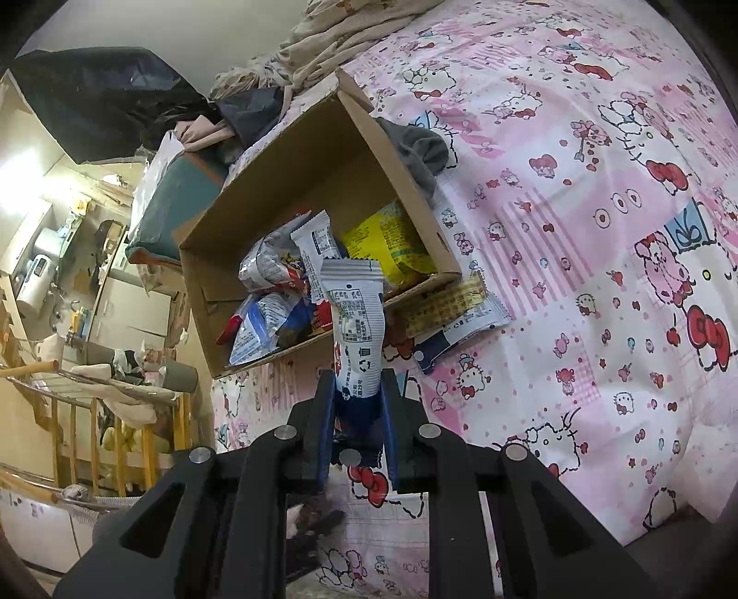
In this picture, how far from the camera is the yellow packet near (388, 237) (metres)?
roughly 0.233m
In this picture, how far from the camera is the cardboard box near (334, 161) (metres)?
roughly 0.290m
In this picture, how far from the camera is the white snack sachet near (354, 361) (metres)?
roughly 0.106m
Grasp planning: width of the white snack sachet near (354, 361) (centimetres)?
roughly 2.0cm
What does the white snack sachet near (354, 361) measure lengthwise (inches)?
roughly 2.2in
